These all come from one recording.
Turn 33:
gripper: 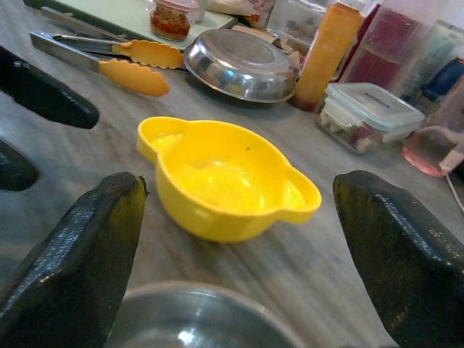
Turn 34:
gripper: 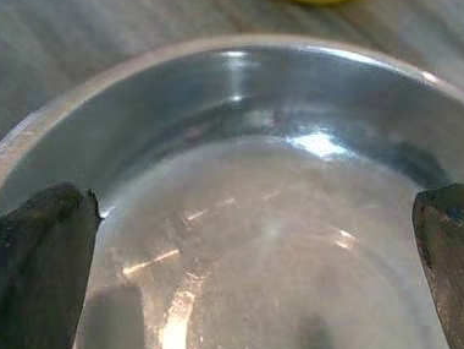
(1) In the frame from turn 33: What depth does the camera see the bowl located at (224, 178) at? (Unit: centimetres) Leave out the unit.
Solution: 25.5
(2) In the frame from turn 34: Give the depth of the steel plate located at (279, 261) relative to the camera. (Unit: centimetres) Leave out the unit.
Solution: 14.1
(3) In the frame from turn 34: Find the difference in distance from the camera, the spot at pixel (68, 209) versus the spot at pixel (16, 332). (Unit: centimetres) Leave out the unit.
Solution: 2.0
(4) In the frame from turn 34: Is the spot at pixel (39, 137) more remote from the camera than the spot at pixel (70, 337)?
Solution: yes
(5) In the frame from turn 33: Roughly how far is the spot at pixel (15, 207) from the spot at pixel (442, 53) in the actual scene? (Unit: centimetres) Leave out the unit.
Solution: 59.9
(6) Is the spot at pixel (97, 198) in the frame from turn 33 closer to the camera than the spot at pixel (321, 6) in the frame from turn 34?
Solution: yes
